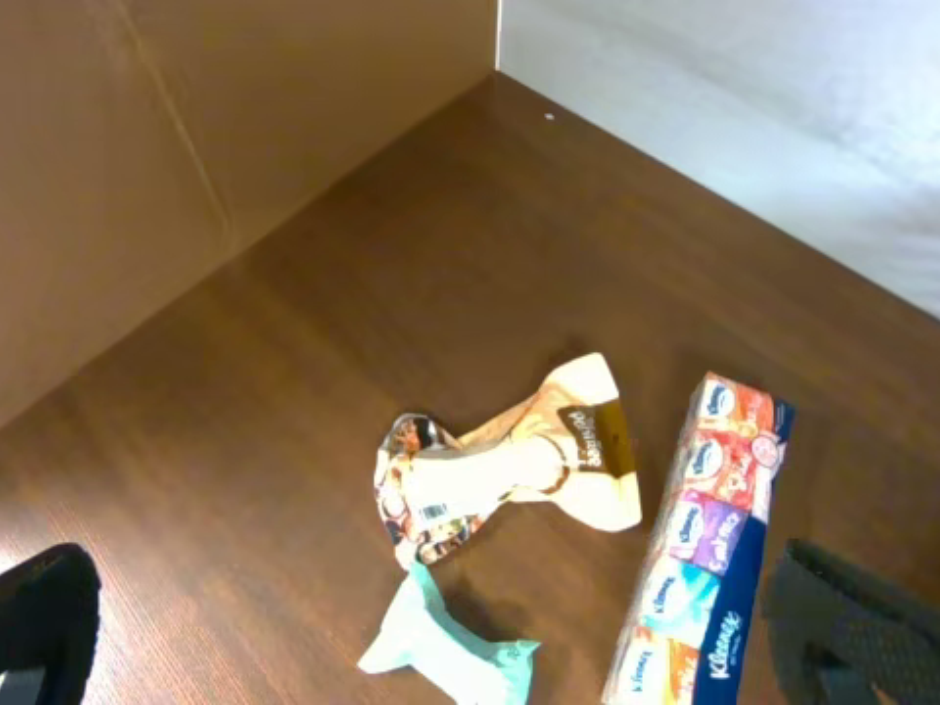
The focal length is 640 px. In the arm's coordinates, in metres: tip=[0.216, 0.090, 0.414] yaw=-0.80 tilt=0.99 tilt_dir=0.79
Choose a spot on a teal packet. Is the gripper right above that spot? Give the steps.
Teal packet: at (478, 668)
Spot straight below the gripper: (464, 699)
Offset right in the picture ≈ 0.010 m
Offset up in the picture ≈ 0.017 m
Picture right, in the arm's axes = (cos(yaw), sin(yaw)) = (cos(-0.80), sin(-0.80)) = (0.697, -0.717)
Picture up, in the arm's axes = (-sin(yaw), cos(yaw)) = (0.717, 0.697)
Move = offset right × picture right + offset up × picture up = 0.010 × (0.697, -0.717) + 0.017 × (0.717, 0.697) = (0.019, 0.005) m
Target = tip + move = (0.216, 0.090) + (0.019, 0.005) = (0.235, 0.095) m
Distance to move = √(0.019² + 0.005²) = 0.01965 m
Lined up (within 0.02 m)? 0.01965 < 0.02, so yes
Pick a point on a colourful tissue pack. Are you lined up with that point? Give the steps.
Colourful tissue pack: at (686, 625)
Spot straight below the gripper: (464, 699)
Offset right in the picture ≈ 0.152 m
Offset up in the picture ≈ 0.043 m
Picture right, in the arm's axes = (cos(yaw), sin(yaw)) = (cos(-0.80), sin(-0.80)) = (0.697, -0.717)
Picture up, in the arm's axes = (-sin(yaw), cos(yaw)) = (0.717, 0.697)
Move = offset right × picture right + offset up × picture up = 0.152 × (0.697, -0.717) + 0.043 × (0.717, 0.697) = (0.137, -0.079) m
Target = tip + move = (0.216, 0.090) + (0.137, -0.079) = (0.353, 0.011) m
Distance to move = √(0.137² + (-0.079)²) = 0.158 m
Lined up (within 0.02 m)? 0.158 ≥ 0.02, so no
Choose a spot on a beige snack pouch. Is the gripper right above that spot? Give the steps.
Beige snack pouch: at (547, 453)
Spot straight below the gripper: (464, 699)
Offset right in the picture ≈ 0.067 m
Offset up in the picture ≈ 0.176 m
Picture right, in the arm's axes = (cos(yaw), sin(yaw)) = (cos(-0.80), sin(-0.80)) = (0.697, -0.717)
Picture up, in the arm's axes = (-sin(yaw), cos(yaw)) = (0.717, 0.697)
Move = offset right × picture right + offset up × picture up = 0.067 × (0.697, -0.717) + 0.176 × (0.717, 0.697) = (0.173, 0.075) m
Target = tip + move = (0.216, 0.090) + (0.173, 0.075) = (0.389, 0.165) m
Distance to move = √(0.173² + 0.075²) = 0.189 m
Lined up (within 0.02 m)? 0.189 ≥ 0.02, so no
